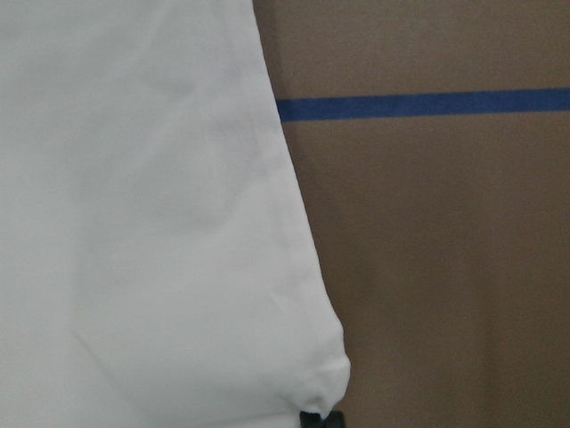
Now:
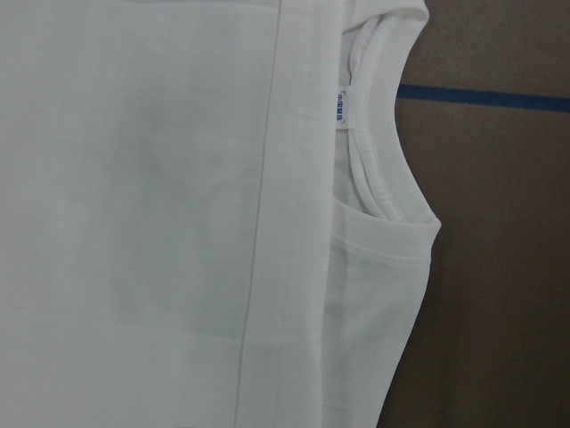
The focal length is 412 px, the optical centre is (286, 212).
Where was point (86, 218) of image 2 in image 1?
out of view
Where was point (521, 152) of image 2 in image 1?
[380, 187]
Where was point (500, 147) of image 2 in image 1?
[350, 184]
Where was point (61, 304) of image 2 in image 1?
out of view
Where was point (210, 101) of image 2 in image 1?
out of view
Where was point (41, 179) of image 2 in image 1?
out of view
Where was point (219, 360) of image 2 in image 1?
out of view
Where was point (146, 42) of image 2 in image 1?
out of view
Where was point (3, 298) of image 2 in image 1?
out of view
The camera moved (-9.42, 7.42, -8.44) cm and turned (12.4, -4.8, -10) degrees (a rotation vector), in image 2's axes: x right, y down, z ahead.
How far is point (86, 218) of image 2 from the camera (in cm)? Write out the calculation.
In image 1: out of view, so can't triangulate
Depth by eye ≈ 27.1 cm
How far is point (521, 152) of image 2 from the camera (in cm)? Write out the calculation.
In image 1: (380, 187)
Lens distortion: small
Corrected for the turn = (380, 187) rotated by (-12.4, 4.8, 10) degrees = (414, 297)
Parallax in y = 297 - 152 = 145 px
Pixels from centre = 297 - 212 = 85 px
Depth = (focal length × move down - pixels from centre × move ahead) / parallax = (412 × 7.42 - 85 × (-8.44)) / 145 = (3057.04 - (-717.4)) / 145 = 3774.44 / 145 = 26.0 cm
